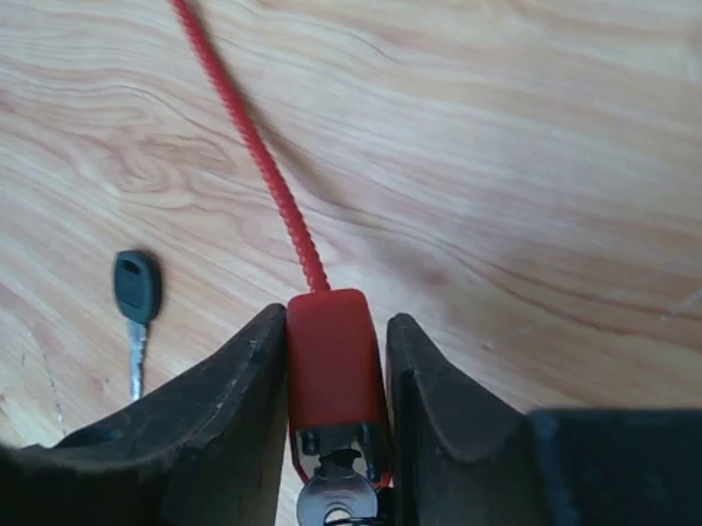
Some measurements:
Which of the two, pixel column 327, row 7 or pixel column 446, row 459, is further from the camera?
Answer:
Pixel column 327, row 7.
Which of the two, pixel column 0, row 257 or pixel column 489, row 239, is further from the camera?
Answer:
Pixel column 0, row 257.
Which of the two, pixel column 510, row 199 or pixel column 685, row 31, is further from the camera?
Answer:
Pixel column 510, row 199.
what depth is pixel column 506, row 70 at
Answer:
About 5.8 inches.
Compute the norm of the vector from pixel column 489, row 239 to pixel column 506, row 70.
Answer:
About 1.6 inches.
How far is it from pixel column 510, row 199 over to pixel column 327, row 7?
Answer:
About 3.1 inches.
